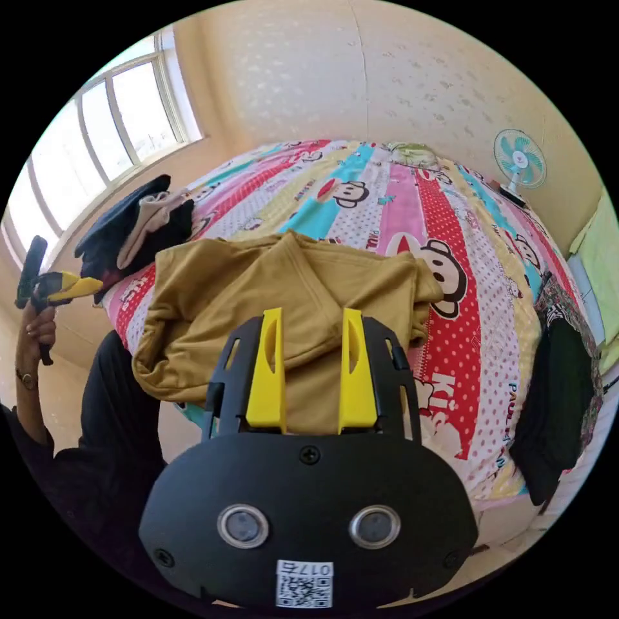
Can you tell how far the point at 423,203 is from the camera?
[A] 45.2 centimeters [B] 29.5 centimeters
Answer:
A
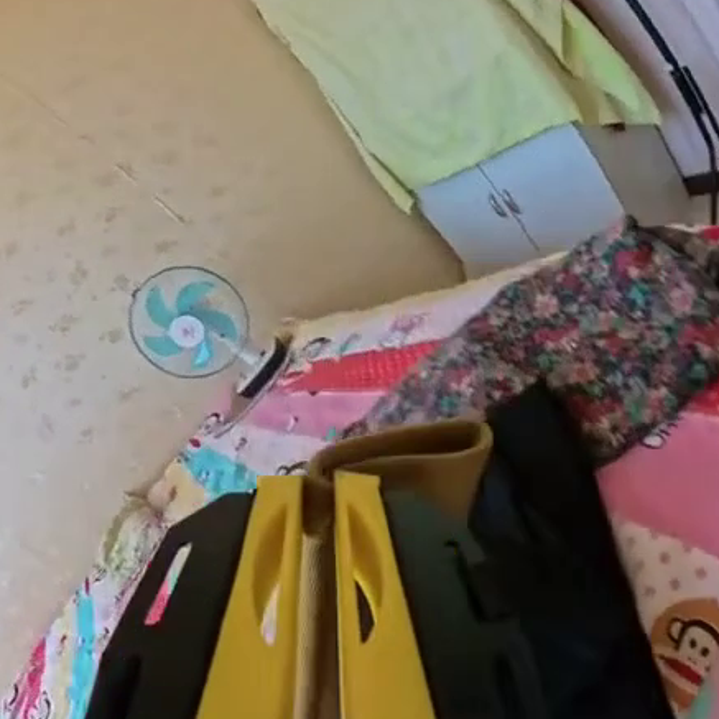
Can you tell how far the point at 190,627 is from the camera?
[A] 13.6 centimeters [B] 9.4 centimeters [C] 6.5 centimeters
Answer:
C
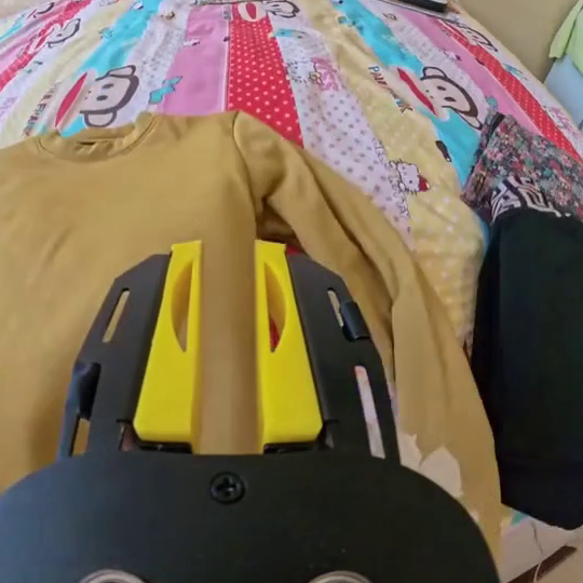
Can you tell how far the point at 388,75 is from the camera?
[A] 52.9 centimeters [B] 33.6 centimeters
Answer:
A
